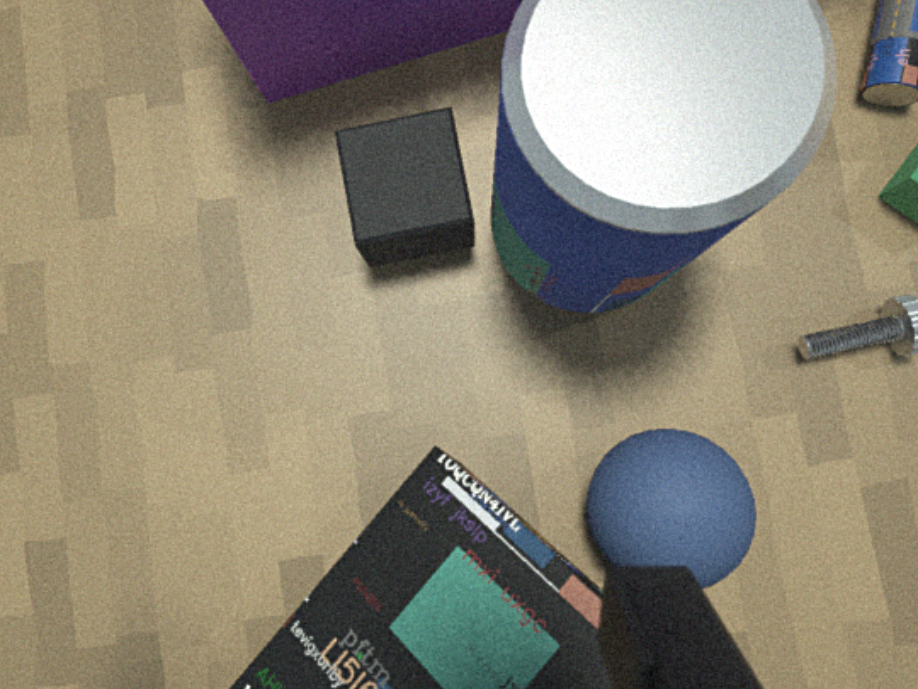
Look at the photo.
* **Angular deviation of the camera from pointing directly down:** 6 degrees
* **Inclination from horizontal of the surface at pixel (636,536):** 38 degrees
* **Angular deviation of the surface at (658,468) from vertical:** 52 degrees
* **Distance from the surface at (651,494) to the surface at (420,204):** 107 millimeters
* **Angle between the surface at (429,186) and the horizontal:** 0 degrees
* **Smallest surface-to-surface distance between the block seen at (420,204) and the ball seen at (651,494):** 80 millimeters
